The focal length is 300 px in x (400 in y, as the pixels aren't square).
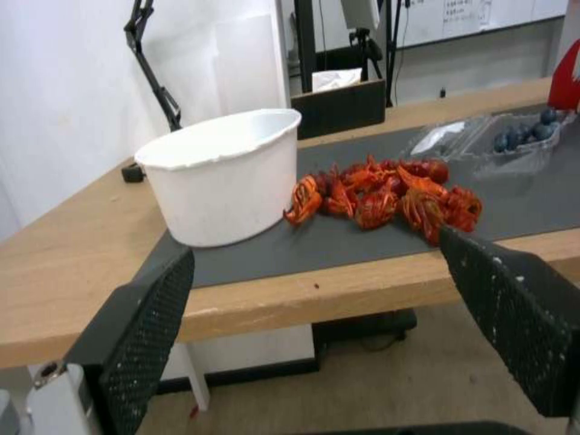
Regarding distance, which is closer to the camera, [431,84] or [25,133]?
[25,133]

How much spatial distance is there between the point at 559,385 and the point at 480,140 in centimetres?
48.5

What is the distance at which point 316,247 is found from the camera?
323 millimetres

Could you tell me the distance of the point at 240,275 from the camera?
0.305 metres

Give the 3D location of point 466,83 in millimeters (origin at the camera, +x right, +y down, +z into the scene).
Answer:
(1721, -1004, 2861)

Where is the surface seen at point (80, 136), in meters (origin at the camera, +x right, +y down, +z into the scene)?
(-0.601, -0.180, 0.836)

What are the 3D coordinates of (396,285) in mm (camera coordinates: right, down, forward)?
(93, 43, 258)

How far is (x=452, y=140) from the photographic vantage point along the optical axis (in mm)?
458

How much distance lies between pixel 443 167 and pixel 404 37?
2381 mm

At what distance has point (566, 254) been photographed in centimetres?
25.3

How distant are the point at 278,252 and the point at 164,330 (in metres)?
0.232

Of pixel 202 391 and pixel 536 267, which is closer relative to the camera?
pixel 536 267

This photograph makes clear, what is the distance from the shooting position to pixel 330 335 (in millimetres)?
1230

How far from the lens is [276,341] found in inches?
44.26

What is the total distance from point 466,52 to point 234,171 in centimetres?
321.6

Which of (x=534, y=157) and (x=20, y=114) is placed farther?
(x=20, y=114)

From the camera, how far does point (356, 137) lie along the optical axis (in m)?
0.652

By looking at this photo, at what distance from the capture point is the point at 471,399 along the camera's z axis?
1014 mm

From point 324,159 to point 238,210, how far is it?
27.6 centimetres

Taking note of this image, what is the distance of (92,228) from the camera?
0.477 meters

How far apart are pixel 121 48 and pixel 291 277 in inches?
29.97

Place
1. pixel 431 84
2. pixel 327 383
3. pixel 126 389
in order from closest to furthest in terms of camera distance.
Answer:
pixel 126 389 < pixel 327 383 < pixel 431 84

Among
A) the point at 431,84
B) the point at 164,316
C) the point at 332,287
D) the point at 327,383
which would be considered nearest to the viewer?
the point at 164,316
